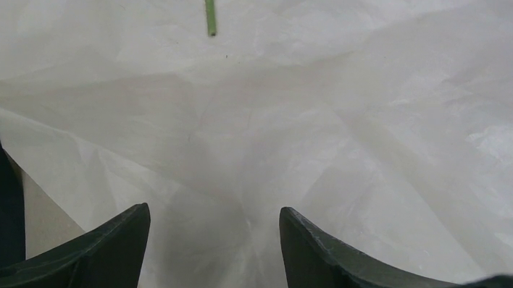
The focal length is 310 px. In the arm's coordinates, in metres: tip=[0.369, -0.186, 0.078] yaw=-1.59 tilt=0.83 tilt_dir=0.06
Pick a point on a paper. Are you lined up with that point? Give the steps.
Paper: pixel (343, 111)
Going straight down, the gripper lands at: (220, 203)
Error right in the image ≈ 0.073 m
Error up in the image ≈ 0.054 m
Image right, in the arm's axes = (cos(yaw), sin(yaw)) = (cos(-1.59), sin(-1.59)) = (-0.019, -1.000)
Image up, in the arm's axes = (-sin(yaw), cos(yaw)) = (1.000, -0.019)
Move = error right · image right + error up · image up = 0.073 · (-0.019, -1.000) + 0.054 · (1.000, -0.019) = (0.053, -0.074) m
New position = tip + move = (0.369, -0.186) + (0.053, -0.074) = (0.422, -0.260) m
Length of the move = √(0.053² + (-0.074)²) = 0.091 m
Lined up (within 0.02 m)? 0.091 ≥ 0.02, so no
